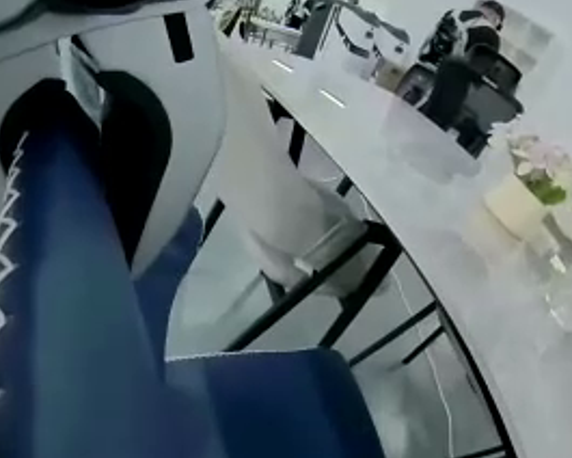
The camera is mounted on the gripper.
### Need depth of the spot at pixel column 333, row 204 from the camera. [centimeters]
58.4 cm.

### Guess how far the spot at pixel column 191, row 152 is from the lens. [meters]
0.115 m.

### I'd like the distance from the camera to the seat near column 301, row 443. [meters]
0.434 m.

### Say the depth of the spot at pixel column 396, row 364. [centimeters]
134.4 cm.

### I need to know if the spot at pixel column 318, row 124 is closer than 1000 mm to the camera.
Yes.

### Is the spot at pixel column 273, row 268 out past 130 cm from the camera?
No.

